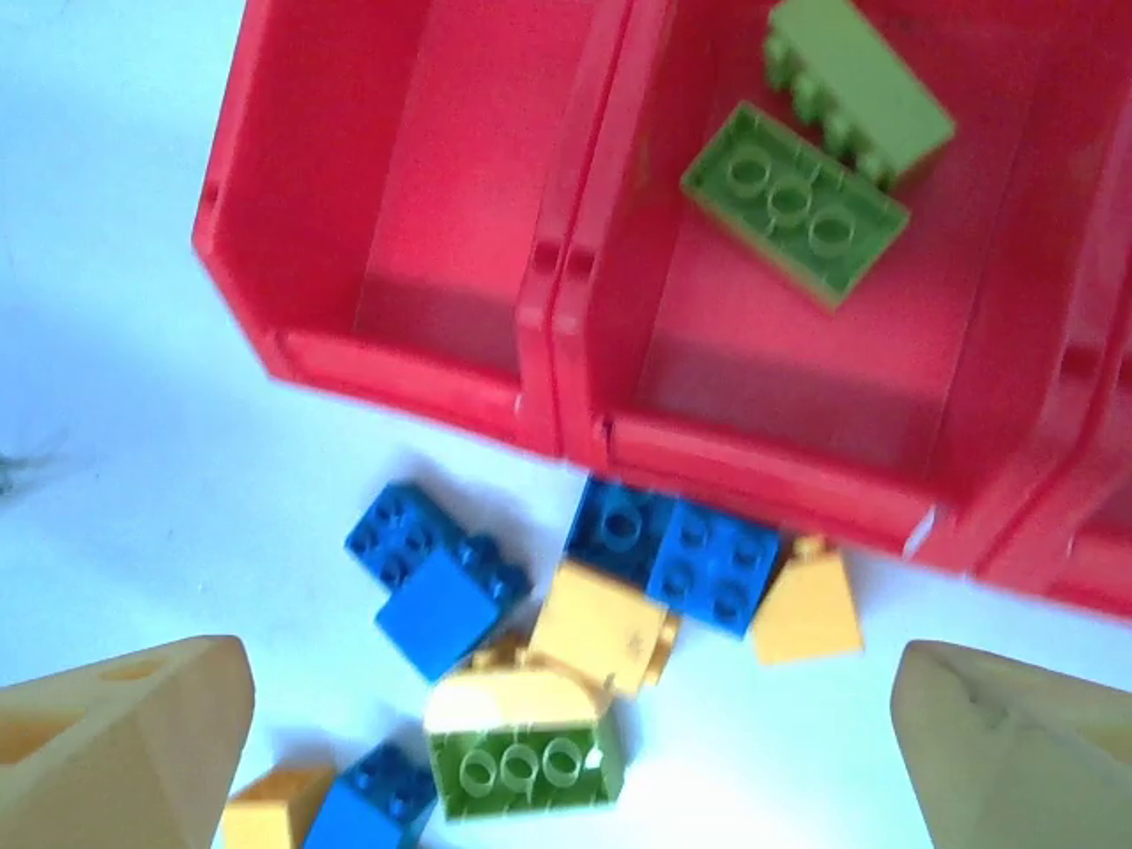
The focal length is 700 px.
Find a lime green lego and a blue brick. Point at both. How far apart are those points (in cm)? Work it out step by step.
Lime green lego: at (787, 198), depth ≈ 21.7 cm
Blue brick: at (717, 558), depth ≈ 20.7 cm
Offset in the image plane ≈ 11.3 cm
Depth offset = 21.7 − 20.7 = 1.0 cm
Distance = √(offset in the image plane² + depth offset²) = √(11.3² + 1.0²) = 11.3 cm
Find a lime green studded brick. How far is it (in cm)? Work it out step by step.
Location: (508, 770)
Edges: (435, 779), (623, 757)
Span in the image = √((623 − 435)² + (779 − 757)²) = 189 px
Actual span ≈ 6.7 cm
Depth = focal length × actual span / span in the image = 700 × 6.7 / 189 = 24.8 cm
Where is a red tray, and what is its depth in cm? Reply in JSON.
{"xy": [897, 423], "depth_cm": 22.4}
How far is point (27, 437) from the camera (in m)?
0.34
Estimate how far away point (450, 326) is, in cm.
27.2
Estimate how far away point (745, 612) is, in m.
0.20
